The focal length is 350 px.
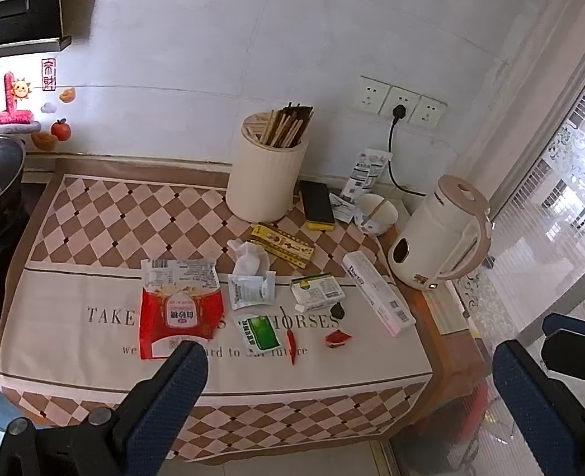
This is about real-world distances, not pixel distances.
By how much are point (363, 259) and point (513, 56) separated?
655 mm

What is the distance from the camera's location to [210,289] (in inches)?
24.40

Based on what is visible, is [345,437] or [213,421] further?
[345,437]

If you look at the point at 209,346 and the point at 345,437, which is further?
the point at 345,437

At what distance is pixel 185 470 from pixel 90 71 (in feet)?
4.020

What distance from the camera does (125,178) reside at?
767 millimetres

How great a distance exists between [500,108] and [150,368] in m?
0.955

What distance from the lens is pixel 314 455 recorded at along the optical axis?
3.620 ft

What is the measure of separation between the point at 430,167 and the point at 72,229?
3.138 feet

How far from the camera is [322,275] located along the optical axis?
690mm

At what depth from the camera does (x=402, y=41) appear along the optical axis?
62.4 centimetres

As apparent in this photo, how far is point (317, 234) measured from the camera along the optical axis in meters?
0.780

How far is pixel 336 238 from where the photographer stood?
786 millimetres

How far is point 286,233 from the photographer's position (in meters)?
0.749

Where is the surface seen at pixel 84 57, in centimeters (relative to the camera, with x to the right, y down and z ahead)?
(-46.3, -37.5, 54.7)

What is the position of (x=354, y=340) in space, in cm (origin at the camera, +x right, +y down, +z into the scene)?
(11.5, 19.6, 61.5)

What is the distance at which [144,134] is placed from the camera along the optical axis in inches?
28.56

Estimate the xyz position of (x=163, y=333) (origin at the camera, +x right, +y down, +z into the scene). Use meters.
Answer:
(-0.230, 0.162, 0.543)

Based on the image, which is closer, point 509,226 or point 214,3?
point 214,3

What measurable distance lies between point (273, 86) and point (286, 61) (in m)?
0.065

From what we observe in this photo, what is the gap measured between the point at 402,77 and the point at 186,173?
56.5cm
